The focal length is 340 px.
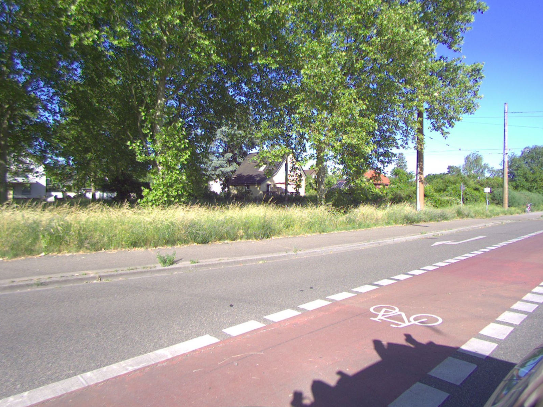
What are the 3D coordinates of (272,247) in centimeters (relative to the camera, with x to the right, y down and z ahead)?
(0, 122, 970)

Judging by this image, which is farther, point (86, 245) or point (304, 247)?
point (304, 247)

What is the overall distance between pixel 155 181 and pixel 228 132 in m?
12.7

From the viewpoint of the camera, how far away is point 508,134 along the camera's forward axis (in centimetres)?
3387

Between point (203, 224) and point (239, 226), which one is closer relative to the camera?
point (203, 224)

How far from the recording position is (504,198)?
3779 centimetres

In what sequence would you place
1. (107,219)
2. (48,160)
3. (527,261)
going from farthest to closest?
(48,160) > (107,219) > (527,261)

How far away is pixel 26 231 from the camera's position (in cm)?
804

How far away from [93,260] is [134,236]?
181 cm

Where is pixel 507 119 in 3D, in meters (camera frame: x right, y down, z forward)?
(22.95, -7.85, 33.91)

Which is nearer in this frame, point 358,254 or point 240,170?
point 358,254

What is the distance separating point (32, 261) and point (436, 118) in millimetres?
20631

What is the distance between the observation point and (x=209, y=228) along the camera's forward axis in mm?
10417

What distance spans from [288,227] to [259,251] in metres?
3.78

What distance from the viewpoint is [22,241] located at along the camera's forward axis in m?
7.59

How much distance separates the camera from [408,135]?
20.6 m

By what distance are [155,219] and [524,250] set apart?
10950 mm

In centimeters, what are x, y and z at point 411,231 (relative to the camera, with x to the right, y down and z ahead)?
(599, 113, 1480)

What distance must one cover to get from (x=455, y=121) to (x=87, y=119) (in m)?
23.7

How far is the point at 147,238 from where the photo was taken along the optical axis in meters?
9.25

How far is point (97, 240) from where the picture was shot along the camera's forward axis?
8919 mm

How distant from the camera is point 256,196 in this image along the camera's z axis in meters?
43.6

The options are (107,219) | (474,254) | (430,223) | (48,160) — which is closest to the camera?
(474,254)
